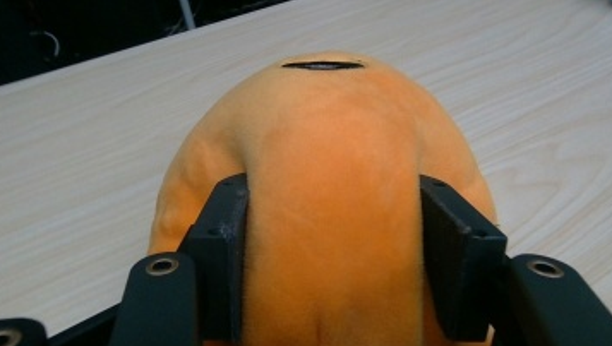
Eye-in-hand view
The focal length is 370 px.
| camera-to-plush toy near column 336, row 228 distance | 8 cm |
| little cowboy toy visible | nope |
